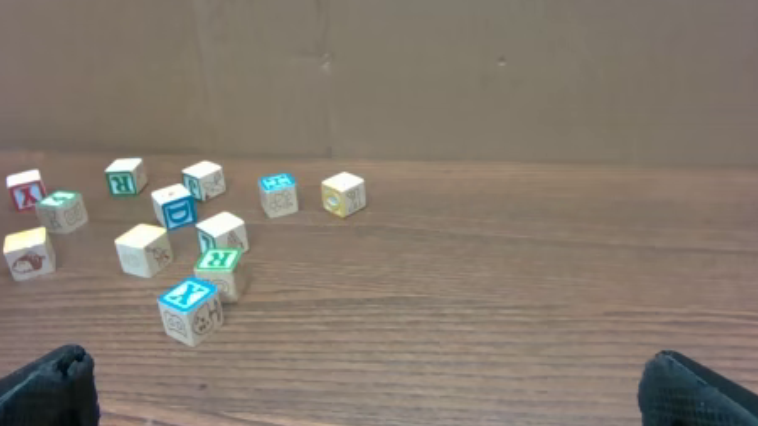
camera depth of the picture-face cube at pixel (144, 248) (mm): 433
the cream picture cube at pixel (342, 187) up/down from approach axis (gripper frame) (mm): down: 151
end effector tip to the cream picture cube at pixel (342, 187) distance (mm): 422
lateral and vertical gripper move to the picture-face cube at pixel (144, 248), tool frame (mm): left: 190, then down: 160
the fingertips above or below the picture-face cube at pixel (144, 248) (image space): below
